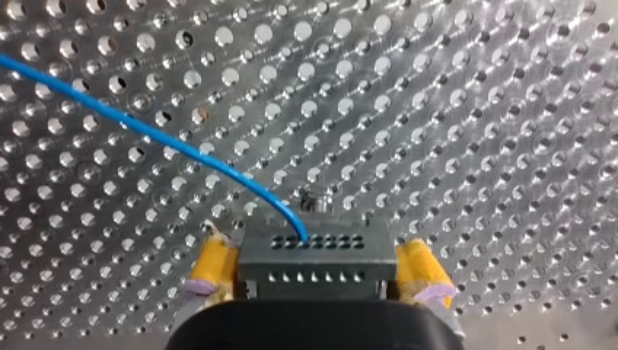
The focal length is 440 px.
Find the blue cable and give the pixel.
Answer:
(146, 131)

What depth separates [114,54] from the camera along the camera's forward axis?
22.7 cm

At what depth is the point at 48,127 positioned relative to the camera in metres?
0.244

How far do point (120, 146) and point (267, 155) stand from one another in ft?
0.272

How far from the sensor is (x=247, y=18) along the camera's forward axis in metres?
0.219

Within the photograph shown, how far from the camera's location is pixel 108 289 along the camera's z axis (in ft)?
0.963

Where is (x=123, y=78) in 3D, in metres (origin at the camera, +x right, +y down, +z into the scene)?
(-0.099, -0.057, 0.232)

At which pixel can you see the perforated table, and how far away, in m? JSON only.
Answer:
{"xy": [472, 110], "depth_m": 0.240}

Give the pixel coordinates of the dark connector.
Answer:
[314,255]

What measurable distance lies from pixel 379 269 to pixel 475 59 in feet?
0.500

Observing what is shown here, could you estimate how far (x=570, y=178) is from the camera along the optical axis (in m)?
0.258

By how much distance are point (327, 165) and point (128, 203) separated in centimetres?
12.2

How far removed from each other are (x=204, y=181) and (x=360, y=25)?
4.85 inches

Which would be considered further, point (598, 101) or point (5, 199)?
point (5, 199)

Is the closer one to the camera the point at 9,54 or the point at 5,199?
the point at 9,54

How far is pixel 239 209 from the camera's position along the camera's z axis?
0.267m

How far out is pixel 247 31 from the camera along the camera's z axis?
22.2cm

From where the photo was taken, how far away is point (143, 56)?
0.227 m

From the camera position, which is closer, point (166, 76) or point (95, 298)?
point (166, 76)

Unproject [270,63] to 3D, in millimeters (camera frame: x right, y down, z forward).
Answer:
(-21, -65, 229)
